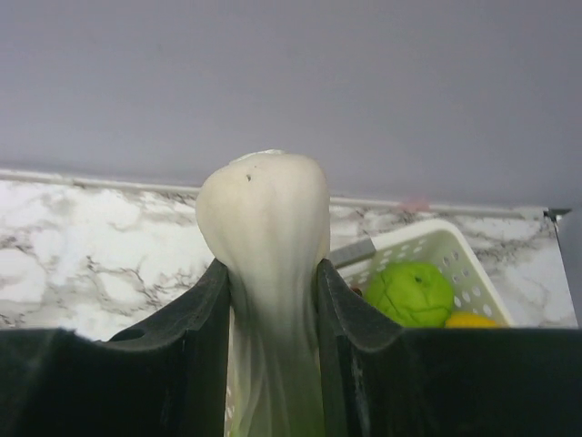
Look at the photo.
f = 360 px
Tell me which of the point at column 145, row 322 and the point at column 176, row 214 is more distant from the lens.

point at column 176, row 214

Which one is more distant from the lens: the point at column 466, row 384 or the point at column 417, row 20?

point at column 417, row 20

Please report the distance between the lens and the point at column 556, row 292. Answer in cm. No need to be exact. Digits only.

33

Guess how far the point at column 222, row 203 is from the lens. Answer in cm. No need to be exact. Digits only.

13

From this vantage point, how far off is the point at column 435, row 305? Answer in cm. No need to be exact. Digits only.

25

